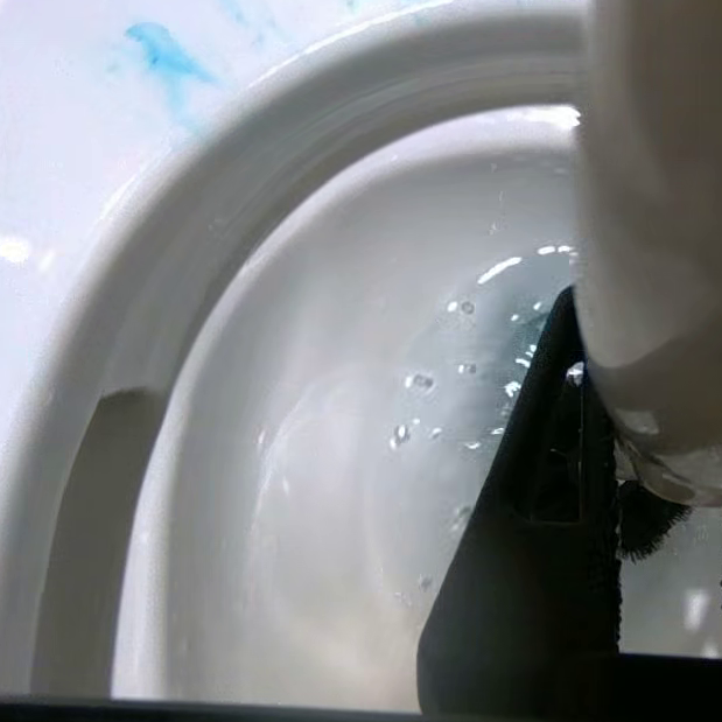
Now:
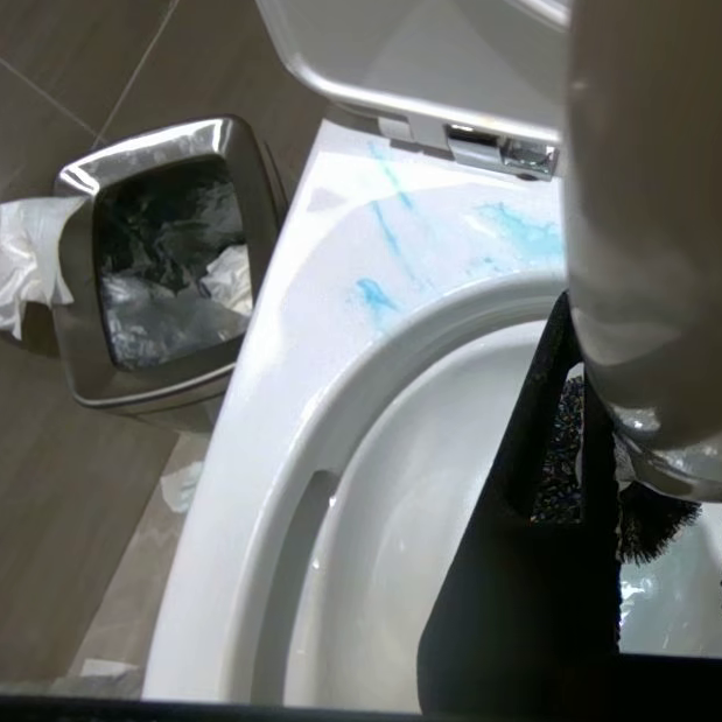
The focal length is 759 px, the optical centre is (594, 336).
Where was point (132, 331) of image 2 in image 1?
out of view
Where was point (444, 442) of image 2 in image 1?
[347, 320]
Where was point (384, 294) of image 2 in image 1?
[184, 53]
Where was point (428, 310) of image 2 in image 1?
[278, 83]
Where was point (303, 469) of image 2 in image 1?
[77, 391]
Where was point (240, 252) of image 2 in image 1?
out of view
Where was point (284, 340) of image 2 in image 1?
out of view
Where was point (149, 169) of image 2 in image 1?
out of view
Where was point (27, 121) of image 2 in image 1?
out of view
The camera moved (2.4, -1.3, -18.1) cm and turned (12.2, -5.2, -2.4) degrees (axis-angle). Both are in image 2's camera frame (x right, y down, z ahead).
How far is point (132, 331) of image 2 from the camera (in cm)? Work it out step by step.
In image 1: out of view, so can't triangulate
Estimated depth ≈ 57.0 cm
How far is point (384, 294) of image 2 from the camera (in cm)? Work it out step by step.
In image 1: (184, 53)
Lens distortion: small
Without the rotation = (184, 53) rotated by (-12.2, 5.2, 2.4) degrees = (296, 220)
Shift in x = 296 − 384 = -88 px
Pixels from centre = 296 − 594 = -298 px
Depth = (focal length × move right − pixels from centre × move ahead) ÷ shift = (759 × 2.4 − (-298) × (-18.1)) ÷ (-88) = (1821.6 − 5393.8) ÷ (-88) = -3572.2 ÷ (-88) = 40.6 cm
